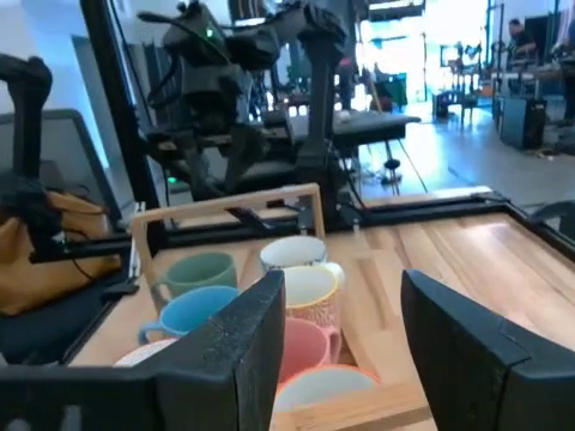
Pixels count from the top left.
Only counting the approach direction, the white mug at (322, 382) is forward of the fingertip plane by 0.135 meters.
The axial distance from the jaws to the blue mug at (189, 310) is 0.273 meters.
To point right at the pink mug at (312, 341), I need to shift 0.011 meters left and 0.179 meters down.
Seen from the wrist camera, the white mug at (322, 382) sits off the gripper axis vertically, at 0.164 meters down.
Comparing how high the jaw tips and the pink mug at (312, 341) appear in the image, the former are higher.
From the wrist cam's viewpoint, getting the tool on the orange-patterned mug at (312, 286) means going down.
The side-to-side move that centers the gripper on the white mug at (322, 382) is 0.003 meters left.
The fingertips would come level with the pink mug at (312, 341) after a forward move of 0.202 meters.
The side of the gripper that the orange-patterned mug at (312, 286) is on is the left.
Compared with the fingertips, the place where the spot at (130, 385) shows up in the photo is lower.
